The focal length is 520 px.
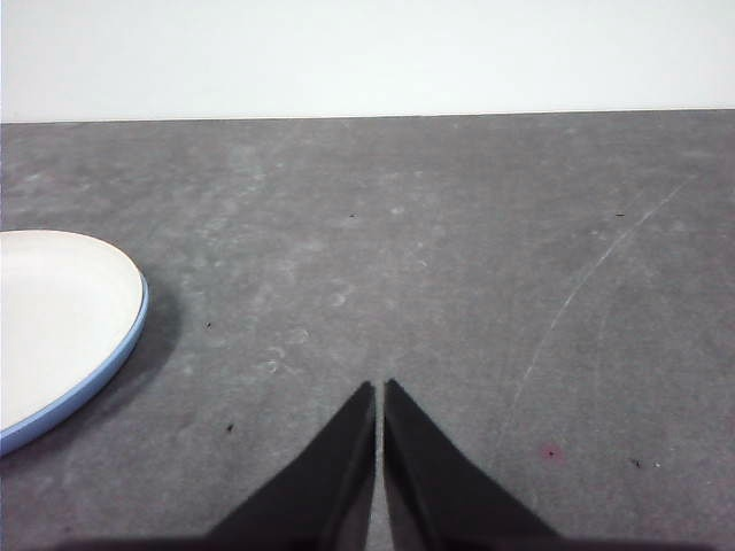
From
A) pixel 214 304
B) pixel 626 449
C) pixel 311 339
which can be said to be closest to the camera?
pixel 626 449

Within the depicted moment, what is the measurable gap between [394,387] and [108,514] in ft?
0.60

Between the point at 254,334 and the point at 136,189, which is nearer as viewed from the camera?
the point at 254,334

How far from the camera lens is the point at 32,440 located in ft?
0.87

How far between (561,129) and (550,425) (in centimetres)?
45.9

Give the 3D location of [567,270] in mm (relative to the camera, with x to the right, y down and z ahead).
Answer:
(137, -3, 371)

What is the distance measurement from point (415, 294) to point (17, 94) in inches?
27.10

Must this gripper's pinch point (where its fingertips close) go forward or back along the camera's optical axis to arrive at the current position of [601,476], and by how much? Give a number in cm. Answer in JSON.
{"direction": "forward", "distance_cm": 10.9}

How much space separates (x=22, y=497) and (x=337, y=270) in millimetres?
226

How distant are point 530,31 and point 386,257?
1.319ft

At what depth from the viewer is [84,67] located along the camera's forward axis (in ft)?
2.26

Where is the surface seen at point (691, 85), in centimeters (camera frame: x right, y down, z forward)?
(39.2, -23.5, 64.7)

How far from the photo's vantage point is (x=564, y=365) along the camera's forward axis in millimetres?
291

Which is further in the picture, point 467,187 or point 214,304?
point 467,187

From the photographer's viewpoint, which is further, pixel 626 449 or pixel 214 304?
pixel 214 304

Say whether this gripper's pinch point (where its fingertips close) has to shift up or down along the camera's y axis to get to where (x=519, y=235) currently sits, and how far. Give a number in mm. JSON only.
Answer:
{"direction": "up", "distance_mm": 60}

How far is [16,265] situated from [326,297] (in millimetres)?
227

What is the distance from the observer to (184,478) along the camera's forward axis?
242 mm

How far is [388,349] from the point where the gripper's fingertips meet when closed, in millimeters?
187

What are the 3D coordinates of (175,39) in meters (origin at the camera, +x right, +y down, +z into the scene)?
(-0.255, -0.298, 0.660)

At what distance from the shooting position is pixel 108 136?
68.6 cm

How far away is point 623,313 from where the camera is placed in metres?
0.33

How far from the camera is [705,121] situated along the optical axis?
2.030ft

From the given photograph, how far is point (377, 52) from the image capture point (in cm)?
65.1

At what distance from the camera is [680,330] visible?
312 mm

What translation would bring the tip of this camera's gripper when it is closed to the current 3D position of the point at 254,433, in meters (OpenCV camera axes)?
(-0.063, 0.051, 0.138)

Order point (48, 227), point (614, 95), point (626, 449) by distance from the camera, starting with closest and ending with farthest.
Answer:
1. point (626, 449)
2. point (48, 227)
3. point (614, 95)
